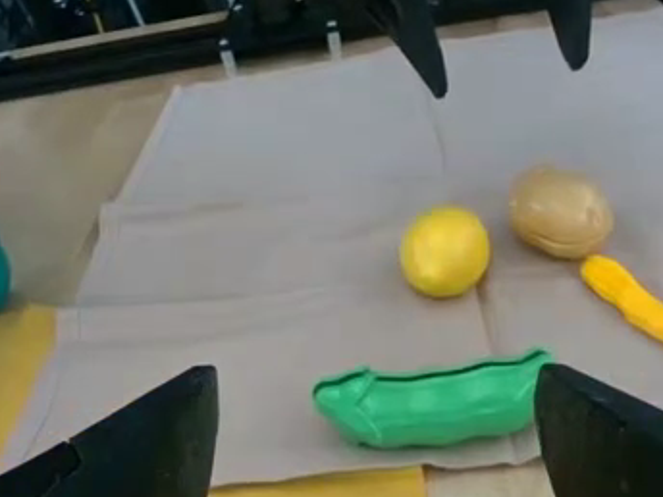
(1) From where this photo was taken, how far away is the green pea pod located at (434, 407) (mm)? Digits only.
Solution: 236
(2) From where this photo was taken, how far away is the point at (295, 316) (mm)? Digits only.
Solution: 322
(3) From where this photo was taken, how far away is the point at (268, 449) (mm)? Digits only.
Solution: 257
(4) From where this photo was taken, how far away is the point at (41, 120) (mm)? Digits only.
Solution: 604
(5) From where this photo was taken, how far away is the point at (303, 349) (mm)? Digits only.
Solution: 302
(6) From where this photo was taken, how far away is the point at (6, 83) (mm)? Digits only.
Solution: 670
